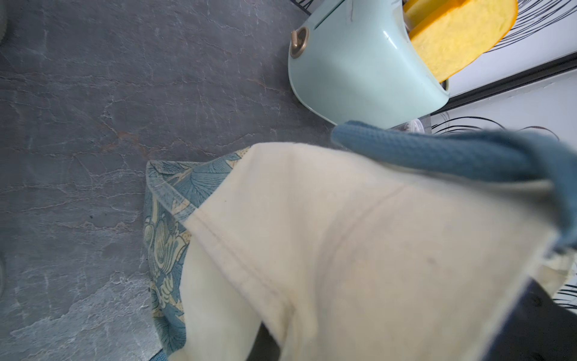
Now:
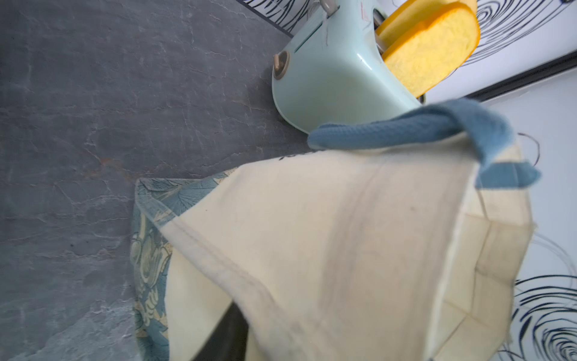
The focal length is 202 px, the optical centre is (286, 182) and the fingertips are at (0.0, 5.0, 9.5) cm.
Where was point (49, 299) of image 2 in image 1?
[71, 267]
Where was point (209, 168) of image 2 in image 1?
[223, 147]
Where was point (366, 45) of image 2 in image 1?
[393, 21]
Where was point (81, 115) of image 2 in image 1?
[98, 85]
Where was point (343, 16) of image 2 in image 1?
out of view
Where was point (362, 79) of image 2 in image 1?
[386, 60]
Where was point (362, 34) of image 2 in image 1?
[390, 9]
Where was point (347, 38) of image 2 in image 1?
[374, 13]
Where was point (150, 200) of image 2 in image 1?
[163, 184]
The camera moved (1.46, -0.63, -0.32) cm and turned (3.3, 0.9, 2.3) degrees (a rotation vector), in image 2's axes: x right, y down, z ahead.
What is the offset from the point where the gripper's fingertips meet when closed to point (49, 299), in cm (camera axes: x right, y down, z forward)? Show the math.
In image 1: (71, 267)
Lens distortion: small
Without the rotation = (71, 267) rotated by (-3.3, -0.9, -2.3) degrees = (62, 292)
Parallax in x = 62 - 49 = 13 px
Pixels from centre = 62 - 286 = -224 px
Depth = (focal length * move right - pixels from centre * move ahead) / parallax = (202 * 1.46 - (-224) * (-0.32)) / 13 = (294.92 - 71.68) / 13 = 223.24 / 13 = 17.2 cm
Right of the camera ~ -20.3 cm
Down from the camera ~ 9.3 cm
Offset = (right, down, depth) - fingertips = (-20.3, 9.3, 17.2) - (0.0, 5.0, 9.5) = (-20.3, 4.3, 7.7) cm
Between the fingers? no
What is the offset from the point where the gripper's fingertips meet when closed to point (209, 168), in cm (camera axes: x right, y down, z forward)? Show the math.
In image 1: (223, 147)
Lens distortion: small
Without the rotation = (223, 147) rotated by (-3.3, -0.9, -2.3) degrees = (219, 161)
Parallax in x = 219 - 209 = 10 px
Pixels from centre = 219 - 286 = -67 px
Depth = (focal length * move right - pixels from centre * move ahead) / parallax = (202 * 1.46 - (-67) * (-0.32)) / 10 = (294.92 - 21.44) / 10 = 273.48 / 10 = 27.3 cm
Right of the camera = (x - centre x) * depth / focal length = (209 - 286) * 27.3 / 202 = -10.4 cm
Down from the camera = (y - centre y) * depth / focal length = (168 - 182) * 27.3 / 202 = -1.9 cm
Offset = (right, down, depth) - fingertips = (-10.4, -1.9, 27.3) - (0.0, 5.0, 9.5) = (-10.4, -6.9, 17.8) cm
Between the fingers? no
